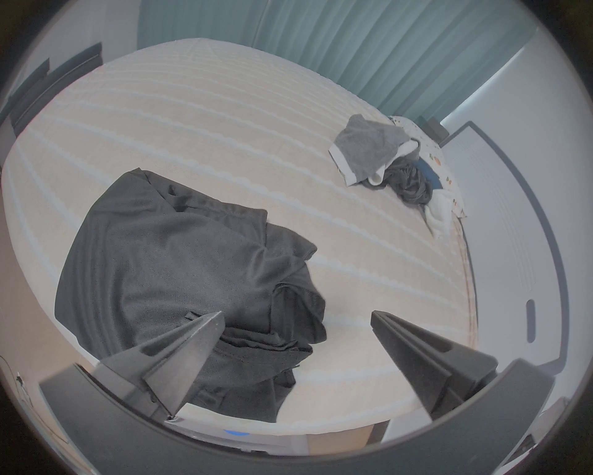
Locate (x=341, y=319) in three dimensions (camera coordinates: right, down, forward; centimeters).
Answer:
(6.4, 11.4, 20.4)

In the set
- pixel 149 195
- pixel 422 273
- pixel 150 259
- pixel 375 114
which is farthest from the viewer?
pixel 375 114

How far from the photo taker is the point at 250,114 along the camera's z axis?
294mm

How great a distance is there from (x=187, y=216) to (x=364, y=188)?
344 mm

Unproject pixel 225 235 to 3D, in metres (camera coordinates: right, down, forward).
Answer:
(-0.079, -0.002, 0.175)

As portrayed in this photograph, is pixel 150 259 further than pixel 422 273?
No

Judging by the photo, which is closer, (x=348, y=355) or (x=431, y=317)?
(x=348, y=355)

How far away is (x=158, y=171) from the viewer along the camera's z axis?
17.7 cm

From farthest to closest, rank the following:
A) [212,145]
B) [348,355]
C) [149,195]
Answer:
[212,145], [348,355], [149,195]

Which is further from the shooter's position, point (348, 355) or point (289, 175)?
point (289, 175)

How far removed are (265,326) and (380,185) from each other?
39.3 cm

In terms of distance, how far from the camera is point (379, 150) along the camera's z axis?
0.287 m

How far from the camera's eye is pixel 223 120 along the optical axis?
10.16 inches

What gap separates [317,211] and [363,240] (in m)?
0.100

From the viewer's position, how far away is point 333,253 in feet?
0.786

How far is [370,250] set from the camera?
0.274 meters

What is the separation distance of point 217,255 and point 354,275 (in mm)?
196

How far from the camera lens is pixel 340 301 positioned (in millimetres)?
214

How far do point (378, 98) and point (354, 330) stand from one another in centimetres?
164.1

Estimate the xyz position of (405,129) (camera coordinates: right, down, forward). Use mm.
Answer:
(660, -646, 729)

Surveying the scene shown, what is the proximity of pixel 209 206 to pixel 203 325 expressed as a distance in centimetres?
15.0

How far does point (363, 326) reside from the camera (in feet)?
0.700

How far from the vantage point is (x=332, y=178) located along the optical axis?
0.306 m
